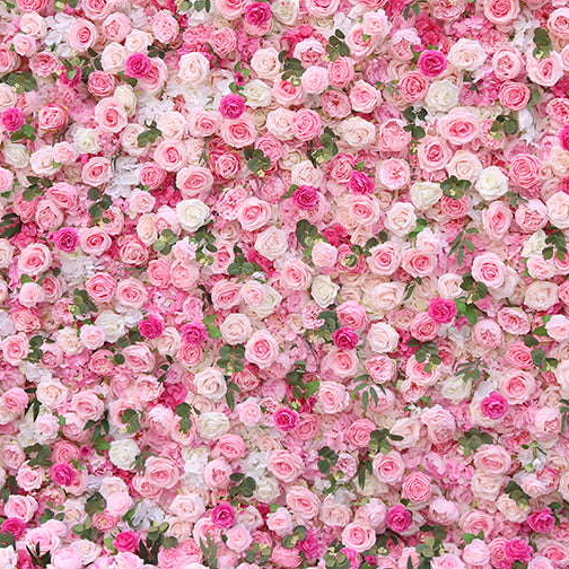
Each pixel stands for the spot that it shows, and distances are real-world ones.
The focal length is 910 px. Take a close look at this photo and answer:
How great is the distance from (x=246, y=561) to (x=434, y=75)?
5.08 feet

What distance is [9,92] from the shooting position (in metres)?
2.75

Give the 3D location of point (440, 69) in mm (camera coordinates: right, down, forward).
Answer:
(439, -604, 2555)

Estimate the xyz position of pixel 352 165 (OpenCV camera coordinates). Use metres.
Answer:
(0.20, -0.35, 2.66)

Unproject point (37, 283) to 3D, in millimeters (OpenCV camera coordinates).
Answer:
(-766, -1, 2810)

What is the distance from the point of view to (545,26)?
2.56 m

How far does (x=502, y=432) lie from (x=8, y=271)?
1598mm

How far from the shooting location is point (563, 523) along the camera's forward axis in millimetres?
2758

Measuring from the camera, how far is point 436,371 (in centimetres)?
268

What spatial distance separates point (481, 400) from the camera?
2.70 m

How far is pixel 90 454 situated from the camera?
293 cm

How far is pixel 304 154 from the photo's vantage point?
2.67 metres

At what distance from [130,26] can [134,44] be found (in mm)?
66

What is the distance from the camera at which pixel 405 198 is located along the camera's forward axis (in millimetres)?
2680

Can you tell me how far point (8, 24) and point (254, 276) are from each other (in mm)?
1109

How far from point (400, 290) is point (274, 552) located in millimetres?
874

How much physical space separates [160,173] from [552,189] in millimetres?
1135

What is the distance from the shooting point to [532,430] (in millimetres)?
2699
